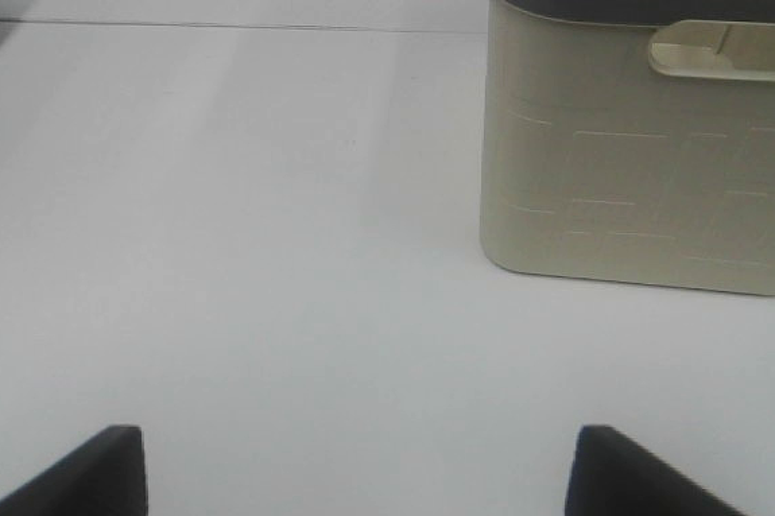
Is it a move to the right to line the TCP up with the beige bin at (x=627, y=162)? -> yes
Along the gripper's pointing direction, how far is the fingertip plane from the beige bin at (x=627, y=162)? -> Estimated 26.9 cm.
